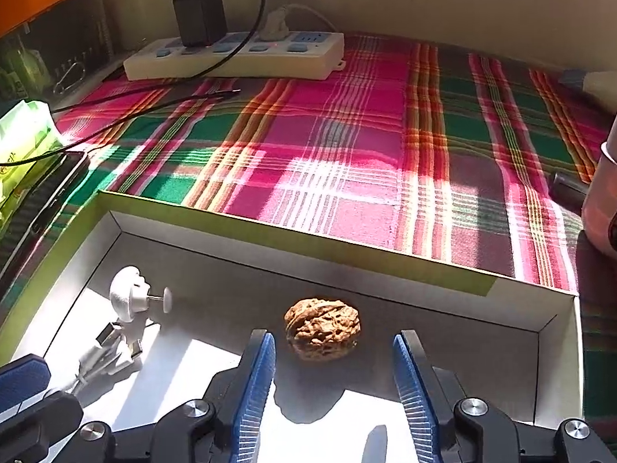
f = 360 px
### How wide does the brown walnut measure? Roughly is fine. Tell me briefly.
Just about 29 mm.

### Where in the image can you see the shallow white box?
559,320

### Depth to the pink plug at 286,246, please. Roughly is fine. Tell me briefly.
No pink plug in view, so I can't say.

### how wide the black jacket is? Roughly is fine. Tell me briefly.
I don't see a black jacket.

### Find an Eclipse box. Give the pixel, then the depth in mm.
No Eclipse box in view, so I can't say.

